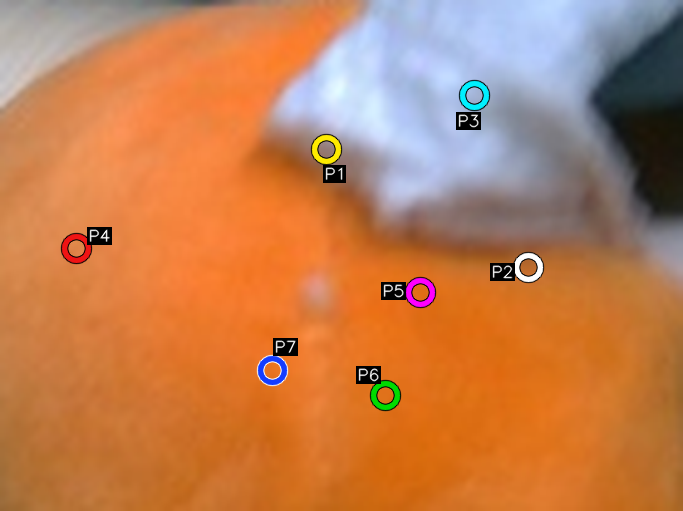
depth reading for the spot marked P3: 0.09 m
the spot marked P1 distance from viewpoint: 0.09 m
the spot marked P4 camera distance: 0.10 m
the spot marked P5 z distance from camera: 0.09 m
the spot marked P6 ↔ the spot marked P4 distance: 0.03 m
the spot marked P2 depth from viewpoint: 0.09 m
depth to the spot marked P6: 0.09 m
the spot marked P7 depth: 0.09 m
